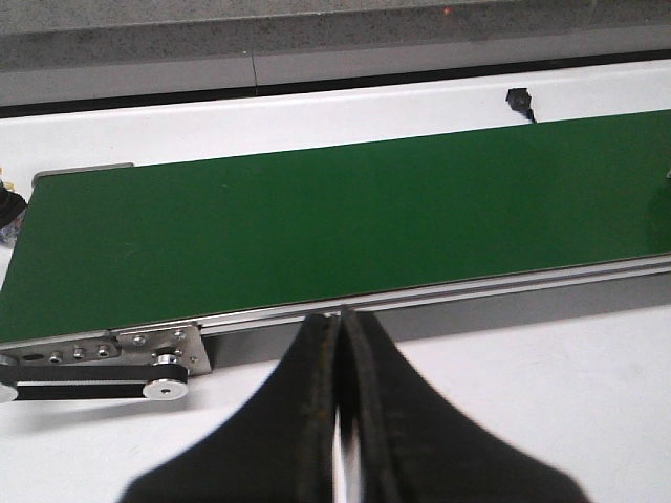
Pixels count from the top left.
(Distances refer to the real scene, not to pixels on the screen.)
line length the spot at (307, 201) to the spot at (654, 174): 27.1cm.
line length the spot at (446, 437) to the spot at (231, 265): 29.7cm.
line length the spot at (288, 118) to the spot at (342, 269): 27.0cm.
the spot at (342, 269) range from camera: 35.0cm.
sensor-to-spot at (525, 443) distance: 34.3cm.
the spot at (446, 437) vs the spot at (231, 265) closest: The spot at (446, 437).
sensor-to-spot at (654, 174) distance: 40.4cm.
